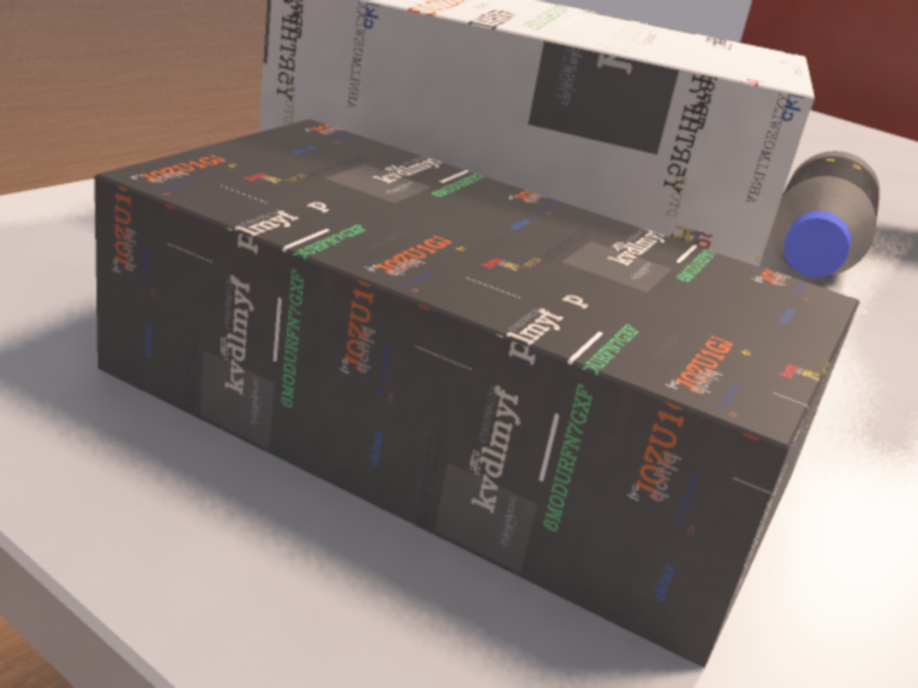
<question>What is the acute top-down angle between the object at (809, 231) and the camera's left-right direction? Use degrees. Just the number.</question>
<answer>66</answer>
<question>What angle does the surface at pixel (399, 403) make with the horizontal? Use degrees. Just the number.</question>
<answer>90</answer>
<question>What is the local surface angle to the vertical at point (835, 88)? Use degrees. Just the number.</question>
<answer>0</answer>
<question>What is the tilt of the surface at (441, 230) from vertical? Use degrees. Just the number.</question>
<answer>90</answer>
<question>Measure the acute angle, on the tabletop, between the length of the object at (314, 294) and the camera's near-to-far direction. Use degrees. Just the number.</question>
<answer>66</answer>
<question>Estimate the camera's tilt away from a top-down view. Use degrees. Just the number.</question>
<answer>62</answer>
